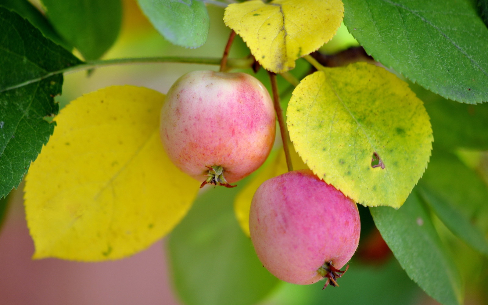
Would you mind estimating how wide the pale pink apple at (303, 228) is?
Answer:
3.7 cm
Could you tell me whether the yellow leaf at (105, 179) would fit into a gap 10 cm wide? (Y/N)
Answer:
Y
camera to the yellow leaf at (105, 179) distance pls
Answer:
20.7 cm
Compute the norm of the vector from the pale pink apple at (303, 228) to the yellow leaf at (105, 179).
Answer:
8.3 cm
